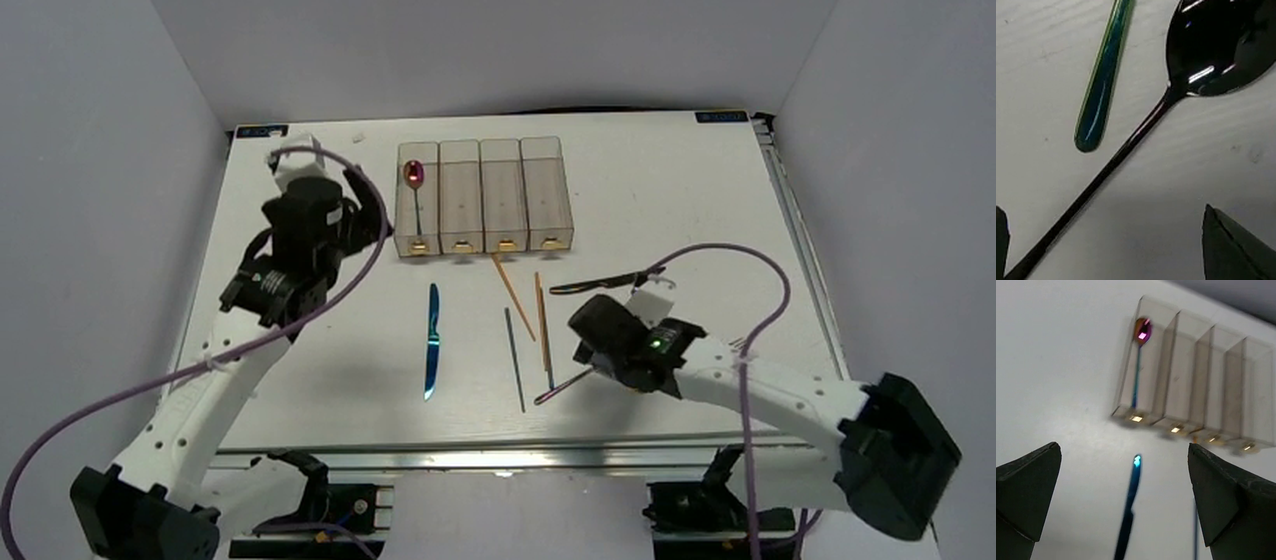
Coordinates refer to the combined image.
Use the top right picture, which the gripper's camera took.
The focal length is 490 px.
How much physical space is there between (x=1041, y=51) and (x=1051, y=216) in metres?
0.070

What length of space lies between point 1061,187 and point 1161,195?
43 mm

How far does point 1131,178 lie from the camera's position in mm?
201

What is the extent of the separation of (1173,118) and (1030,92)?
0.197 ft

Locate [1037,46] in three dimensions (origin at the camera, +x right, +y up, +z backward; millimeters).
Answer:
(-40, 37, -196)

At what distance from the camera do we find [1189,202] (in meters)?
0.198

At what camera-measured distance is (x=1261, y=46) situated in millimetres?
165

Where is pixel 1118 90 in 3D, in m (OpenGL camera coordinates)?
(-0.007, 0.019, -0.194)

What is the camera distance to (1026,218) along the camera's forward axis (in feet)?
0.697

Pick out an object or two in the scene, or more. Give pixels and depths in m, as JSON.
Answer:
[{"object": "black spoon", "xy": [1232, 24], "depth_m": 0.164}, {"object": "iridescent green handle", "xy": [1126, 12], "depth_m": 0.188}]

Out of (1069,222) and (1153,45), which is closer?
(1153,45)

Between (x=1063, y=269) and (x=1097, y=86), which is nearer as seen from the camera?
(x=1097, y=86)

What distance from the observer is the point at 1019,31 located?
19.7 cm

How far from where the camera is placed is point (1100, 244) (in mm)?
209

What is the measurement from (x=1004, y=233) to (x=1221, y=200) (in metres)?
0.091

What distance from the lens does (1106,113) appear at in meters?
0.197

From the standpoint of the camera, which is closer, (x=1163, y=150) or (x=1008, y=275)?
(x=1163, y=150)

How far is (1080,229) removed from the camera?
0.209 m
